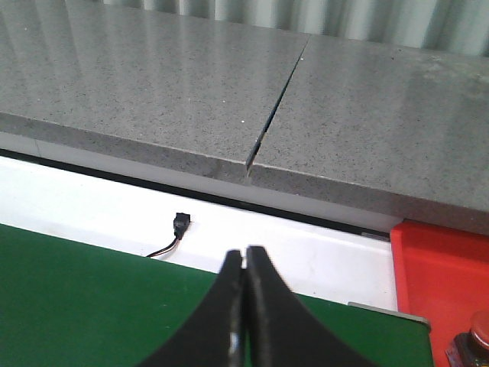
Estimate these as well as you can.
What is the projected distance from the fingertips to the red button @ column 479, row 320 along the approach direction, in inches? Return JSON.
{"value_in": 7.7}
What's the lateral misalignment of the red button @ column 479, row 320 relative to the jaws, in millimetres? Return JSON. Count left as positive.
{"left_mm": -223}
